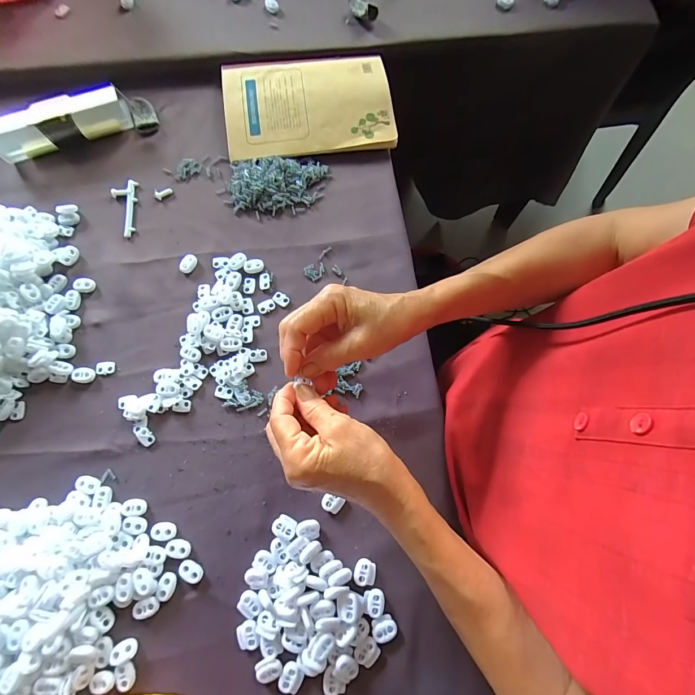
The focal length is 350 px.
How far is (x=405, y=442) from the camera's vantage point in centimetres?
35.4

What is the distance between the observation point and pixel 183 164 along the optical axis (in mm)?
436

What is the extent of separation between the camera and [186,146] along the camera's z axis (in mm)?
446

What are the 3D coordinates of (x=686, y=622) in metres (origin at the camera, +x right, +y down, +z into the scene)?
(0.144, 0.117, 0.149)

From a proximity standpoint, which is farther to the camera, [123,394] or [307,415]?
[123,394]

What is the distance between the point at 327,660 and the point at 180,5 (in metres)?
0.810

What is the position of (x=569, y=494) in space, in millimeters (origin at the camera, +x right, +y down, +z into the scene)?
(144, 96, 228)

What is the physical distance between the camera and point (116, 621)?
31.3 cm

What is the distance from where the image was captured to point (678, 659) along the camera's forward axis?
0.148 meters

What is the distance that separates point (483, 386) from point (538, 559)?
150mm

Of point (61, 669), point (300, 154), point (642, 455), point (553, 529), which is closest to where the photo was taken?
point (642, 455)

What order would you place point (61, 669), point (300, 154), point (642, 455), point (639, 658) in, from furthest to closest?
point (300, 154), point (61, 669), point (642, 455), point (639, 658)

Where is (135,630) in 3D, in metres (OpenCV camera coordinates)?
(-0.189, 0.252, 0.313)

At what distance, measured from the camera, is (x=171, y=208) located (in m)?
0.428

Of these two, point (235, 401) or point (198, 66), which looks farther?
point (198, 66)

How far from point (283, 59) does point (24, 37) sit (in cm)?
35.8

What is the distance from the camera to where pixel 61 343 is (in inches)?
14.68

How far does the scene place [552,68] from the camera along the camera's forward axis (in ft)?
1.667

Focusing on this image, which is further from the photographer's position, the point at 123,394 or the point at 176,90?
the point at 176,90

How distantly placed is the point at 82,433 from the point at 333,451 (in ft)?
0.927

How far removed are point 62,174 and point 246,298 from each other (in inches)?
11.65

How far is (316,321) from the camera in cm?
27.0

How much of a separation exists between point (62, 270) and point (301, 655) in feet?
1.522
